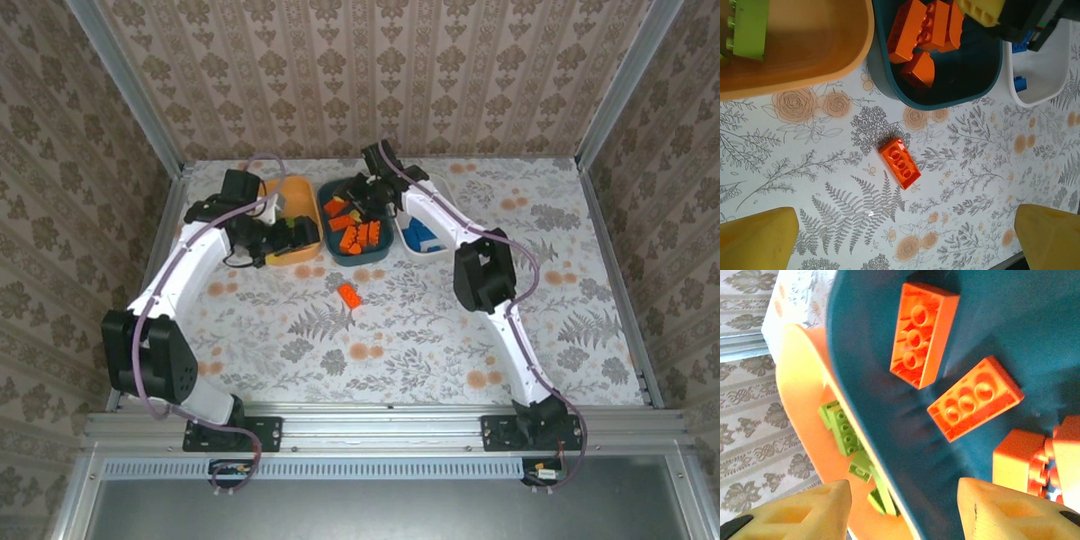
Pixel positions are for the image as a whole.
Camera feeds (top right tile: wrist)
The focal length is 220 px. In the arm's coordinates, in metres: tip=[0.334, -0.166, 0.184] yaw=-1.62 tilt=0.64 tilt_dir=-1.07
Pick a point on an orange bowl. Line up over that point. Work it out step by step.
Orange bowl: pixel (804, 62)
Going straight down, the gripper lands at: (820, 151)
Error right in the image ≈ -0.011 m
Error up in the image ≈ 0.091 m
Image right, in the arm's axes = (cos(yaw), sin(yaw)) = (cos(-1.62), sin(-1.62)) = (-0.049, -0.999)
Image up, in the arm's axes = (-sin(yaw), cos(yaw)) = (0.999, -0.049)
Move = error right * image right + error up * image up = -0.011 * (-0.049, -0.999) + 0.091 * (0.999, -0.049) = (0.091, 0.007) m
Goal = tip + move = (0.334, -0.166) + (0.091, 0.007) = (0.425, -0.159) m
Distance to move = sqrt(0.091^2 + 0.007^2) = 0.091 m
Lined up before moving (within 0.02 m)? 0.091 >= 0.02, so no
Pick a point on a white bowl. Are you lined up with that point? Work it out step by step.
White bowl: pixel (1046, 79)
Going straight down, the gripper lands at: (820, 151)
Error right in the image ≈ 0.368 m
Error up in the image ≈ 0.089 m
Image right, in the arm's axes = (cos(yaw), sin(yaw)) = (cos(-1.62), sin(-1.62)) = (-0.049, -0.999)
Image up, in the arm's axes = (-sin(yaw), cos(yaw)) = (0.999, -0.049)
Move = error right * image right + error up * image up = 0.368 * (-0.049, -0.999) + 0.089 * (0.999, -0.049) = (0.071, -0.372) m
Goal = tip + move = (0.334, -0.166) + (0.071, -0.372) = (0.405, -0.538) m
Distance to move = sqrt(0.071^2 + (-0.372)^2) = 0.379 m
Lined up (within 0.02 m)? 0.379 >= 0.02, so no
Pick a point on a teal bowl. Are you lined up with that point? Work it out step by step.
Teal bowl: pixel (956, 90)
Going straight down, the gripper lands at: (820, 151)
Error right in the image ≈ 0.158 m
Error up in the image ≈ 0.064 m
Image right, in the arm's axes = (cos(yaw), sin(yaw)) = (cos(-1.62), sin(-1.62)) = (-0.049, -0.999)
Image up, in the arm's axes = (-sin(yaw), cos(yaw)) = (0.999, -0.049)
Move = error right * image right + error up * image up = 0.158 * (-0.049, -0.999) + 0.064 * (0.999, -0.049) = (0.056, -0.161) m
Goal = tip + move = (0.334, -0.166) + (0.056, -0.161) = (0.390, -0.327) m
Distance to move = sqrt(0.056^2 + (-0.161)^2) = 0.170 m
Lined up (within 0.02 m)? 0.170 >= 0.02, so no
